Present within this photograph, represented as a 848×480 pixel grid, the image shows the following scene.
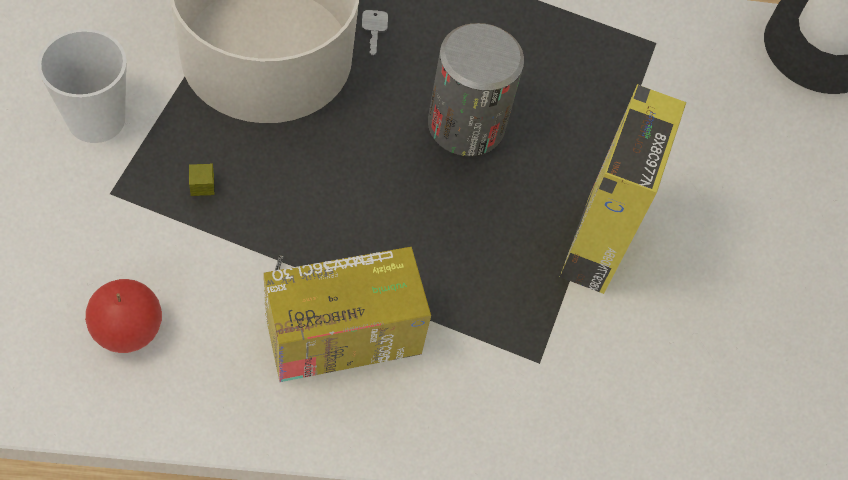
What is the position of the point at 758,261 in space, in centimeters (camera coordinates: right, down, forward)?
(30.6, 2.0, 105.1)

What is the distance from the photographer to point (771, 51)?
1.163 meters

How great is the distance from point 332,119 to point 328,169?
56 millimetres

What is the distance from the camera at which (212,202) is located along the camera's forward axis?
102.2 centimetres

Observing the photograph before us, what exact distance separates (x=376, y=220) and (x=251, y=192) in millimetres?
115

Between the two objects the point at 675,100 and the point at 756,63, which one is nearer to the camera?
the point at 675,100

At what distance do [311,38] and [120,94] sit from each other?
0.685 ft

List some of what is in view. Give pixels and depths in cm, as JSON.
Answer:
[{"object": "block", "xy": [201, 179], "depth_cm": 100.8}]

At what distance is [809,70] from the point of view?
44.64 inches

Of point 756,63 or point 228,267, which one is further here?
point 756,63

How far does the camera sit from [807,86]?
1.151m

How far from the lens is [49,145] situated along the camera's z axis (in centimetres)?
103.4

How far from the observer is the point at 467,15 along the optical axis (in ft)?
3.806

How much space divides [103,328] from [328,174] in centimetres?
25.6

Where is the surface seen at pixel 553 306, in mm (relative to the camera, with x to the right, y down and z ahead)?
(113, 58, 1005)

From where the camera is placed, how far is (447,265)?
1.014 meters

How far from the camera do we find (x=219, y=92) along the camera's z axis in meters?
1.042

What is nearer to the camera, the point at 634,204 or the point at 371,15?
the point at 634,204
